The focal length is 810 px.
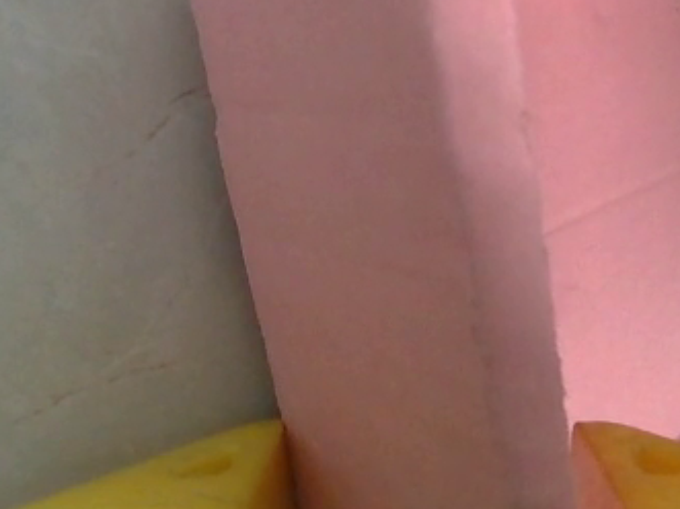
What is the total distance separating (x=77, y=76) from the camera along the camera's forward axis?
8.0 centimetres

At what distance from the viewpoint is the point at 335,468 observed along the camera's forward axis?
0.276 feet

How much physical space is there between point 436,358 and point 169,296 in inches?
1.43

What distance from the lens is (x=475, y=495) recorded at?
6.5 centimetres

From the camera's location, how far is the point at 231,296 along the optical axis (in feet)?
0.305

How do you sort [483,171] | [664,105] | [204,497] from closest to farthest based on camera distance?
[483,171]
[204,497]
[664,105]

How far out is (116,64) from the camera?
82 millimetres

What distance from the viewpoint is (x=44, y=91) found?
0.258ft

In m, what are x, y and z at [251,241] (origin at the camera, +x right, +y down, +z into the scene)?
(-0.009, -0.002, 0.085)

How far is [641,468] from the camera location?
0.255 feet

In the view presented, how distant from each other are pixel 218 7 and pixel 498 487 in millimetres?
49

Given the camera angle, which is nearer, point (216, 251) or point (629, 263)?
point (216, 251)

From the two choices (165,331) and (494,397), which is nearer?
(494,397)

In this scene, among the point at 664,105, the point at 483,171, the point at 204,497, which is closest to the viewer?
the point at 483,171

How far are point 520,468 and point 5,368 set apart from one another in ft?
0.162

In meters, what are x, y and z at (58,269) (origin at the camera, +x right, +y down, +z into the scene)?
(-0.027, 0.001, 0.082)

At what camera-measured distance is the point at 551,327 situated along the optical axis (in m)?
0.060

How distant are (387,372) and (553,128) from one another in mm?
61

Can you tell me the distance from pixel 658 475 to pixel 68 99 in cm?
6.7

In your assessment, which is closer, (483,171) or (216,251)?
(483,171)

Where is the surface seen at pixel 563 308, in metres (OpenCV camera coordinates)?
(0.035, 0.008, 0.124)

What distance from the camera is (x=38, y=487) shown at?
8.4 cm
